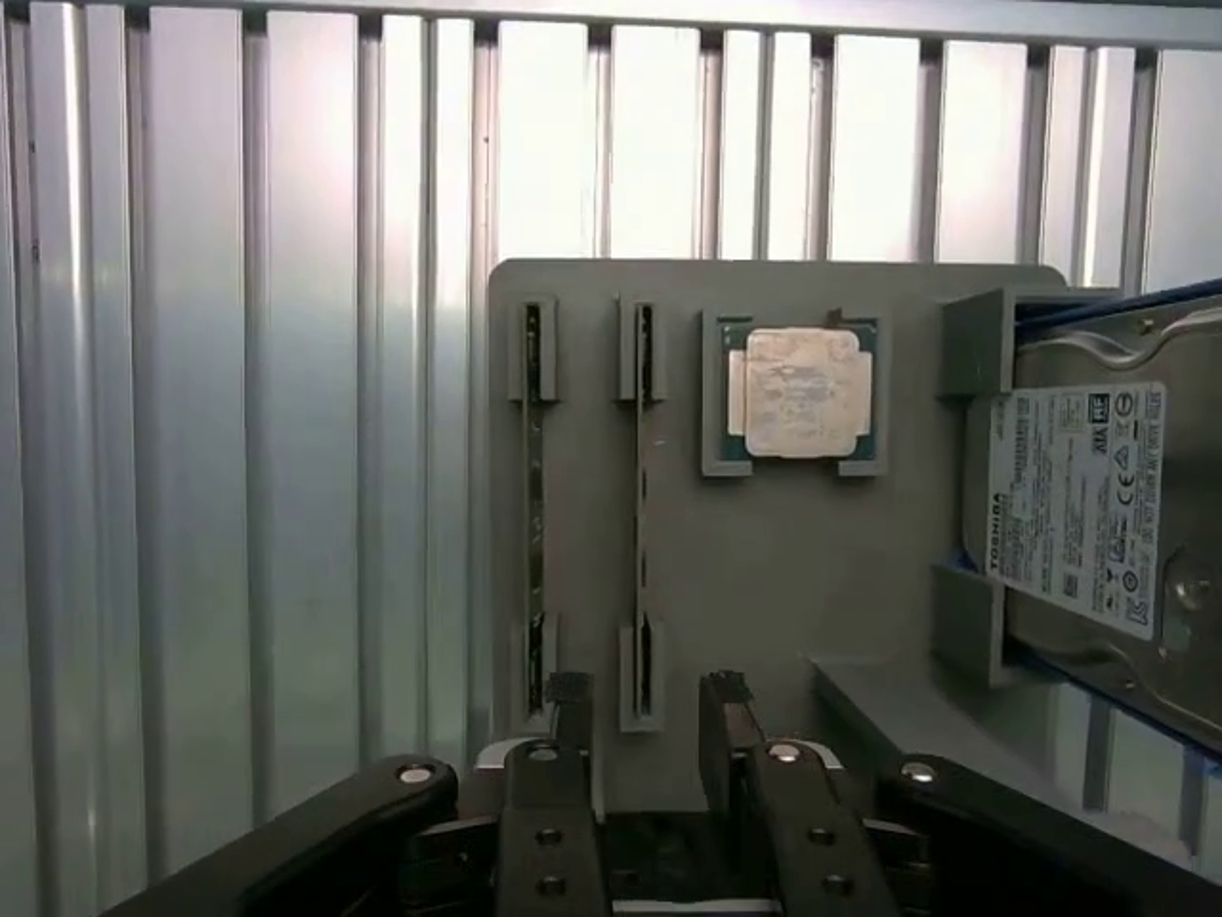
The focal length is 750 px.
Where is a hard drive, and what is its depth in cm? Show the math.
Pixel: (1093, 467)
Opposite edges: (1092, 310), (1092, 690)
Apparent size = 690 - 310 = 380 px
Physical size: about 10.3 cm
Distance from the camera = focal length * physical size / apparent size = 750 * 10.3 / 380 = 20.3 cm
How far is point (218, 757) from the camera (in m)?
0.274
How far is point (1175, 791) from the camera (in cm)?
29.3
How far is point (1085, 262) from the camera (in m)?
0.274
